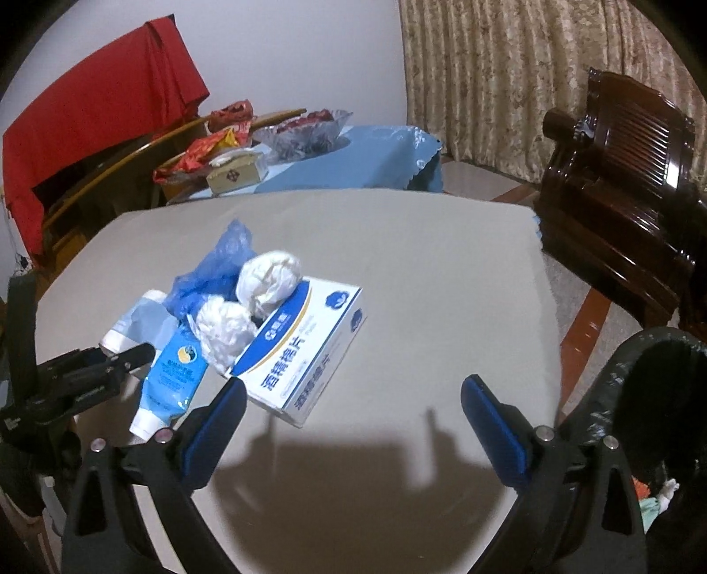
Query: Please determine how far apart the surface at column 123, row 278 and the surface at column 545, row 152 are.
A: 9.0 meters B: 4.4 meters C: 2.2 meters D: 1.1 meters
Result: C: 2.2 meters
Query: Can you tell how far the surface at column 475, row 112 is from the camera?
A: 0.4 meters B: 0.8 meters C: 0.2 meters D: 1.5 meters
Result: D: 1.5 meters
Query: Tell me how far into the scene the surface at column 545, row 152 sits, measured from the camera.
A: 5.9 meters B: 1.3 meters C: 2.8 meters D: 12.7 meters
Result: B: 1.3 meters
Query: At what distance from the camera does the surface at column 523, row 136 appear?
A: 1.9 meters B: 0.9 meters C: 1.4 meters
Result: C: 1.4 meters
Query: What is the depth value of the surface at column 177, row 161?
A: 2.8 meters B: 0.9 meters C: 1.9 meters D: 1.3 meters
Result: B: 0.9 meters
